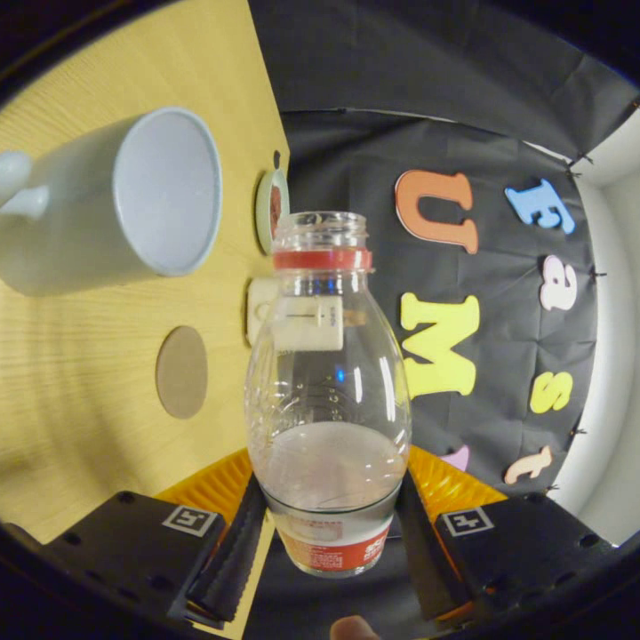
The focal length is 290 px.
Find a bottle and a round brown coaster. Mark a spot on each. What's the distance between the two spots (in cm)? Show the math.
Bottle: pixel (329, 392), depth ≈ 8.7 cm
Round brown coaster: pixel (180, 372), depth ≈ 28.0 cm
Offset across the image ≈ 16.3 cm
Depth offset = 28.0 - 8.7 = 19.3 cm
Distance = √(offset across the image² + depth offset²) = √(16.3² + 19.3²) = 25.3 cm
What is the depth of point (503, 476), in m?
0.921
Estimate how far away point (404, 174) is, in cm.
81.8
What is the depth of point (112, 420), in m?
0.171
